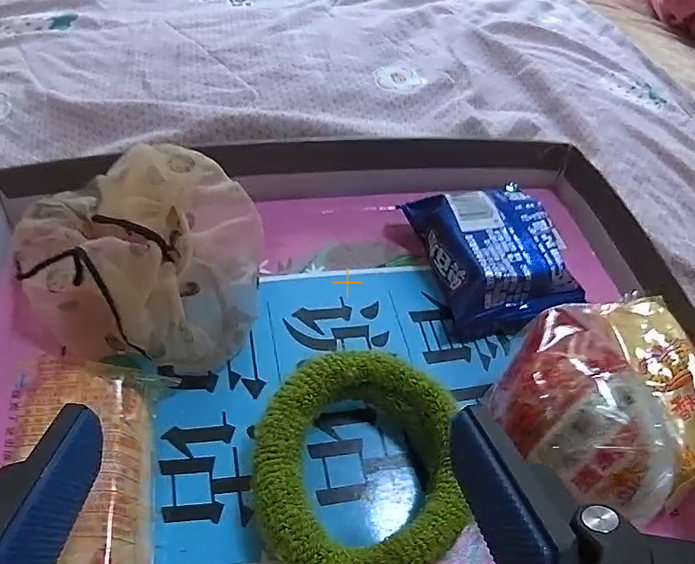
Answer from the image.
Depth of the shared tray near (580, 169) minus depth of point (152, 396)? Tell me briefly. Relative to the camera, the shared tray near (580, 169) is deeper than point (152, 396) by 98 millimetres.
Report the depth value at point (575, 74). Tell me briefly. From where the picture was taken, point (575, 74) is about 394 millimetres away.
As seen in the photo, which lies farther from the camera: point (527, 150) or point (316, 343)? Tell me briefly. Between point (527, 150) and point (316, 343), the more distant from the lens is point (527, 150).
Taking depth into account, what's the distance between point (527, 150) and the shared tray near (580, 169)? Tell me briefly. Measured in 3D, the distance from point (527, 150) to the shared tray near (580, 169) is 32 millimetres.
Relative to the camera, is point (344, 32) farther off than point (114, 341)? Yes
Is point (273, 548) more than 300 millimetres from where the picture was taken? No
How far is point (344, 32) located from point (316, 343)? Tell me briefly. Straight-line distance, point (344, 32) to point (316, 343): 274 millimetres.
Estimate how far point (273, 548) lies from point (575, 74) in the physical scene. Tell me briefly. Going straight from point (575, 74) to point (273, 548) covers 419 millimetres.
